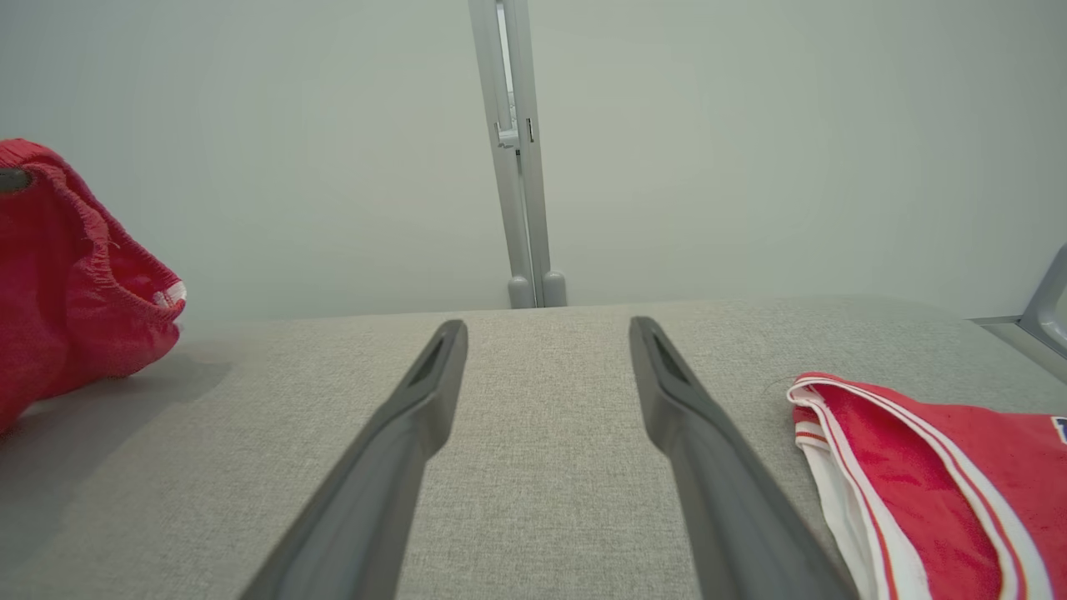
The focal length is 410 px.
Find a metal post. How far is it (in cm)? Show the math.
Location: (530, 165)
Edge pixels: (492, 156), (540, 149)
Size in the image = sqrt((540 - 492)**2 + (156 - 149)**2) = 49 px
Physical size ~ 7.4 cm
Distance = focal length * physical size / size in the image = 410 * 7.4 / 49 = 61.9 cm
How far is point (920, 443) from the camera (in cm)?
19.9
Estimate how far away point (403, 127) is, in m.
0.61
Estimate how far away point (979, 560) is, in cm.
15.5
